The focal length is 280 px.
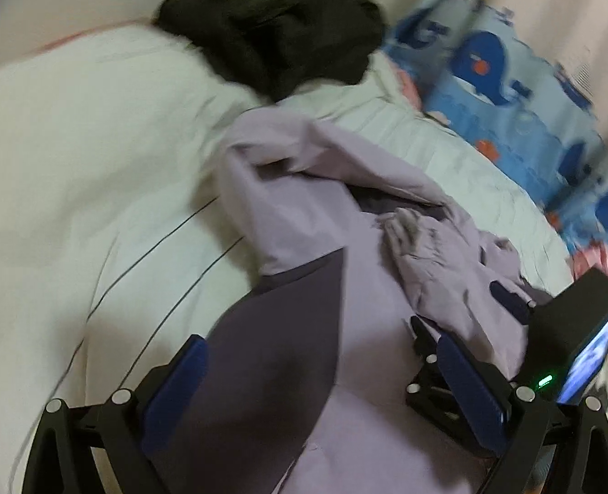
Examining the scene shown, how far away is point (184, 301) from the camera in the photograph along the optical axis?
204 mm

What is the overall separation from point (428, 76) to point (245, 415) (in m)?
1.01

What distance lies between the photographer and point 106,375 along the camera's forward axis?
0.14 m

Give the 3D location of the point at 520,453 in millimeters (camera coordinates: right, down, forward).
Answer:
(49, 47, 36)

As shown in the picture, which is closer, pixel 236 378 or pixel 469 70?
pixel 236 378

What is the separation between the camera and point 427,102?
0.77 metres

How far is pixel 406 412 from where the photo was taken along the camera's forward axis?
18.3 centimetres

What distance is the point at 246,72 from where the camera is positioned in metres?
0.35

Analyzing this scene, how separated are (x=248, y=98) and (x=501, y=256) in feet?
1.62

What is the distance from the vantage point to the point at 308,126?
0.25 meters

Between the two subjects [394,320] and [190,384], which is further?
[394,320]

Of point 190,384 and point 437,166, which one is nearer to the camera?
point 190,384

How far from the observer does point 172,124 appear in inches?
10.73

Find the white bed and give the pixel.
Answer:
(48, 159)

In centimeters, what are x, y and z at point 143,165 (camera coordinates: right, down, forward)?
(-16.2, -8.2, 24.3)

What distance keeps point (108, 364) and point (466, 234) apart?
18.59 inches

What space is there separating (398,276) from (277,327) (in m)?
0.14

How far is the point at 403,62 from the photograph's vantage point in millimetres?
791

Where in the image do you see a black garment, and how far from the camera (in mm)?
[285,46], 342 mm
